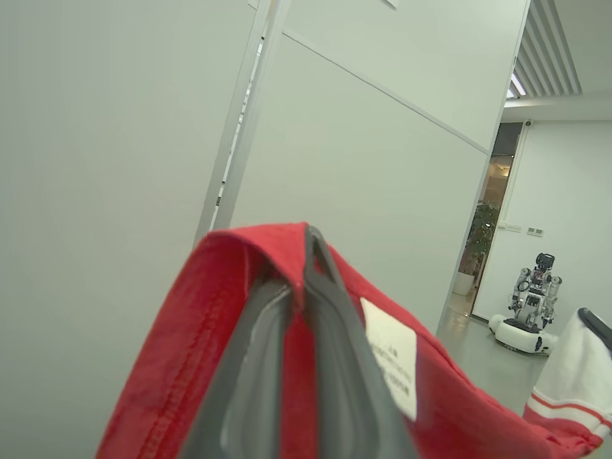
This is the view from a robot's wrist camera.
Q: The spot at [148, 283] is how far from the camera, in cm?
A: 66.9 centimeters
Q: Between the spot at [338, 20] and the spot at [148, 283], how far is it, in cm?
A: 75.4 centimeters
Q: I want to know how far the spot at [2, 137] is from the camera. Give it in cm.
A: 45.9 centimeters
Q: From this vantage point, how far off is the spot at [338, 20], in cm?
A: 72.5 centimeters
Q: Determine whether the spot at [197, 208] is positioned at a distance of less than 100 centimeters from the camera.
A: Yes
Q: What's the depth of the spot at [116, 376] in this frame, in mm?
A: 663 millimeters
